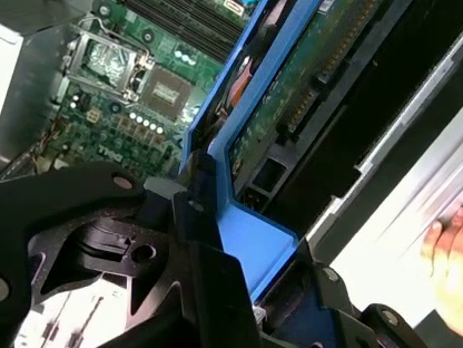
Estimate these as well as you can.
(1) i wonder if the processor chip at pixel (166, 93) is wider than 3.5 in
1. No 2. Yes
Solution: 1. No
